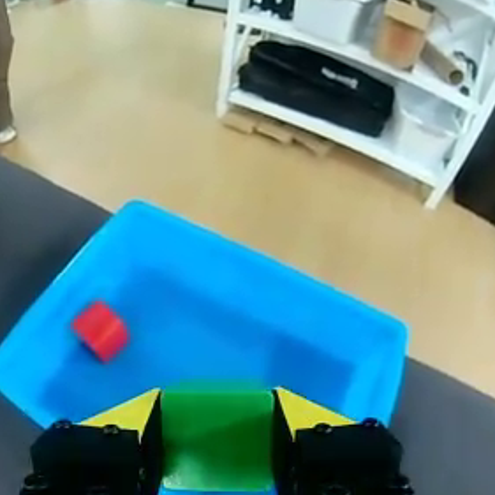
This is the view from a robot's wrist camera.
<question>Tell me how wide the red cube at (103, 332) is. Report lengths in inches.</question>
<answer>About 1.6 in across.</answer>
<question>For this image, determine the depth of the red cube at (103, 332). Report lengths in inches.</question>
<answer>The red cube at (103, 332) sits about 9.8 in away.</answer>
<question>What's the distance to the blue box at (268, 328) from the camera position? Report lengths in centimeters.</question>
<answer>About 29.8 cm from the camera.</answer>
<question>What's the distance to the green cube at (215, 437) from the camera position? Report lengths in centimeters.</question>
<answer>It's about 10.3 cm away.</answer>
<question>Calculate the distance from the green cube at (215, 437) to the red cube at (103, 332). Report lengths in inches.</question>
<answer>It's about 6.7 in.</answer>
